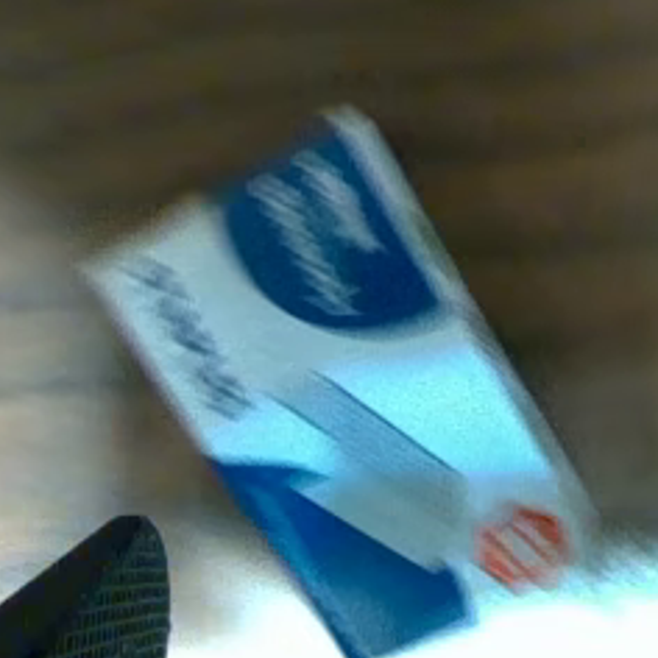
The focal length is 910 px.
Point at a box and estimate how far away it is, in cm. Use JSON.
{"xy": [285, 296], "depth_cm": 8.7}
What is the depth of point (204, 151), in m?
0.10
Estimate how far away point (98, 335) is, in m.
0.11
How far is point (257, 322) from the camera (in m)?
0.09
